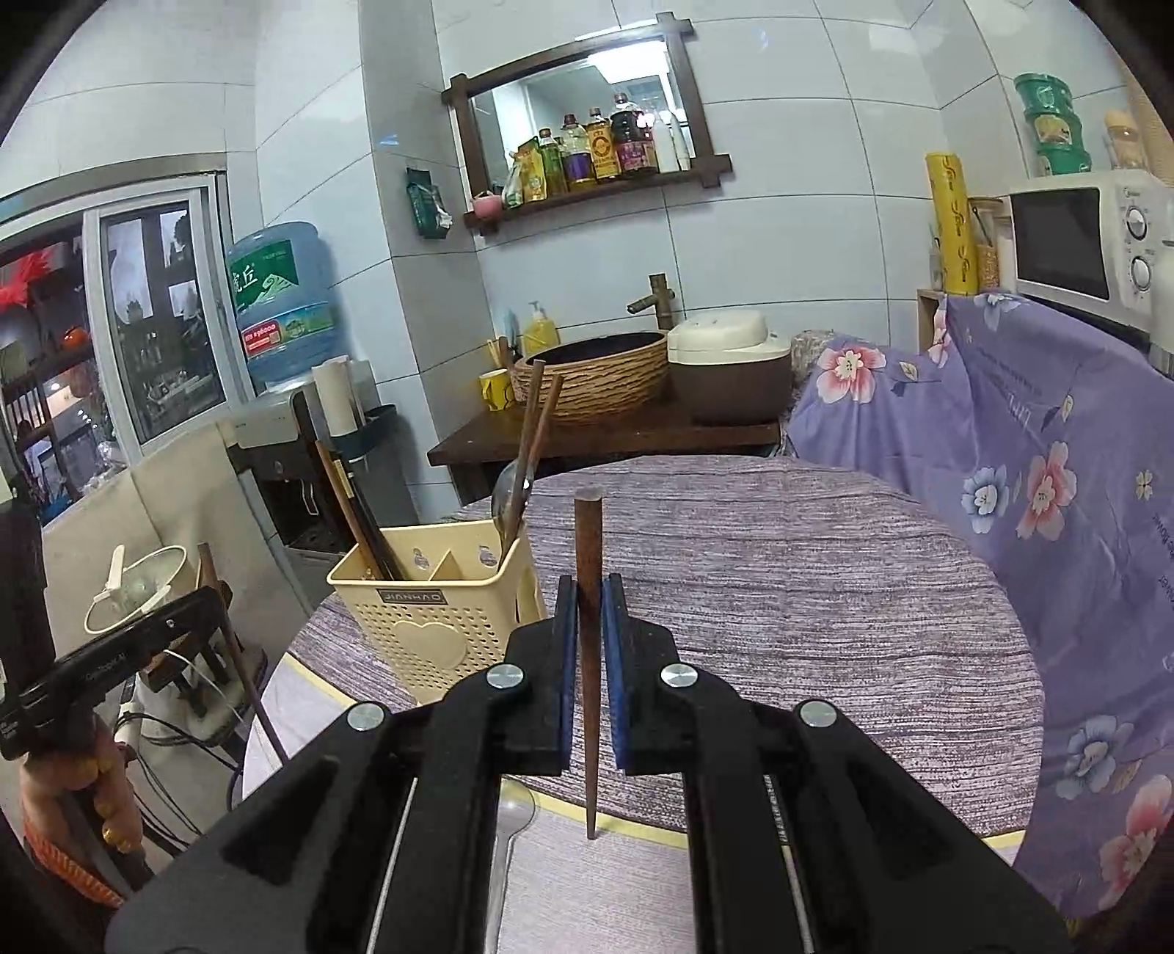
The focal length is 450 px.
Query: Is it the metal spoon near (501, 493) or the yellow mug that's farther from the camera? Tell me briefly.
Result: Looks like the yellow mug.
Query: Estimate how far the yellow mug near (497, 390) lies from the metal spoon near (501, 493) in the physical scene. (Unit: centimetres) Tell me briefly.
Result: Straight line: 99.2 cm.
